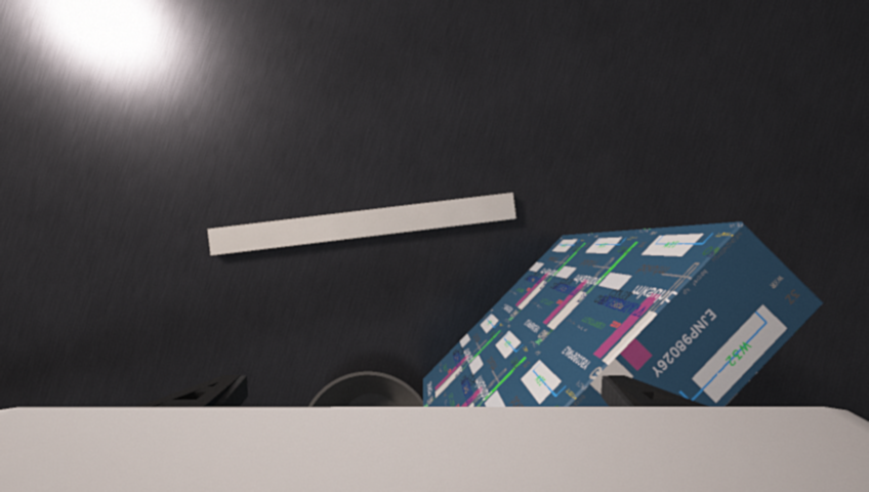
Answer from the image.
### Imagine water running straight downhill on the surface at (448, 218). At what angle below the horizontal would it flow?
0 deg

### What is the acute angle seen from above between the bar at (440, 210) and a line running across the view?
7 deg

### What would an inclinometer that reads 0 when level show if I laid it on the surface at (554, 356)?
90 deg

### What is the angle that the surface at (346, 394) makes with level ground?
54 deg

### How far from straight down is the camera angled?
1 deg

